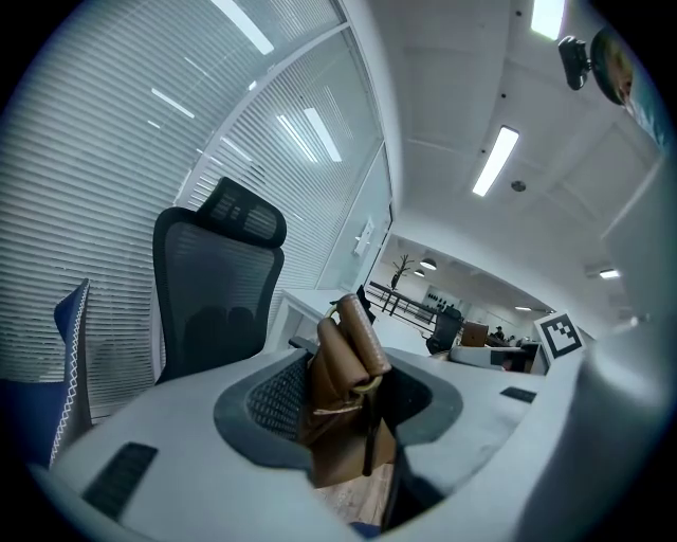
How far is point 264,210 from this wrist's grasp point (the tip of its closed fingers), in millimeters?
612

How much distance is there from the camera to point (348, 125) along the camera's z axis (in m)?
0.849

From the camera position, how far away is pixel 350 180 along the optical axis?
1.175 meters

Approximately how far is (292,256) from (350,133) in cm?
94.3

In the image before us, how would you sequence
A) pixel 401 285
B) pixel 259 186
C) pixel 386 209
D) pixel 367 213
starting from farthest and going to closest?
pixel 401 285 → pixel 386 209 → pixel 367 213 → pixel 259 186

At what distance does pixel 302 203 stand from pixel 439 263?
15.680 feet

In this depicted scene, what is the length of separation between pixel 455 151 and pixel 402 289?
12.514 feet

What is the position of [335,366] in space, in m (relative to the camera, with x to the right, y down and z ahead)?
(-0.001, 0.053, 0.081)

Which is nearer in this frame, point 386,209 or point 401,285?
point 386,209

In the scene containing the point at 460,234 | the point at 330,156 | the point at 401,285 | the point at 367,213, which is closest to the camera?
the point at 330,156

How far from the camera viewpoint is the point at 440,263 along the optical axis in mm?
4316

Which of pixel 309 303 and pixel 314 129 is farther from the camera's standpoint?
pixel 309 303

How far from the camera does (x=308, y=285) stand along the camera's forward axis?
1.272 meters

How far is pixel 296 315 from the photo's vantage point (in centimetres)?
130.5

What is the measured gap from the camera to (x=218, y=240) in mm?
450

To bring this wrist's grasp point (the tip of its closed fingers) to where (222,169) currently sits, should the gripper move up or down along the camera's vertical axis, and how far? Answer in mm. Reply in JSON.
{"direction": "up", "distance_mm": 405}

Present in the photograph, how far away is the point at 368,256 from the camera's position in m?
2.577

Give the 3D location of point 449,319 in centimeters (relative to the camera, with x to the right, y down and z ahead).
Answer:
(185.9, 80.9, 230.1)

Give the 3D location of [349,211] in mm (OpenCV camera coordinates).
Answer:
(105, -529, 1362)

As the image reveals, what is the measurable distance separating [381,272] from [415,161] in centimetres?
273.7

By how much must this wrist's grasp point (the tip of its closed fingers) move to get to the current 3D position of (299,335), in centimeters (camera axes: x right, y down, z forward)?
(-39.1, 59.9, 142.5)

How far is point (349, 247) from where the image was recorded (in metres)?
1.690

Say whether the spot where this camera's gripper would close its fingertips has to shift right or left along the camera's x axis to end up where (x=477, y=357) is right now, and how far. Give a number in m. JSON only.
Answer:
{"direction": "right", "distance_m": 0.169}

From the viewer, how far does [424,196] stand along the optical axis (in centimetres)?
306.2

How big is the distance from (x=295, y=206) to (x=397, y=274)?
2.631 meters

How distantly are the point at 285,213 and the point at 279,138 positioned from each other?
0.357 m

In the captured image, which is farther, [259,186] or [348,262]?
[348,262]
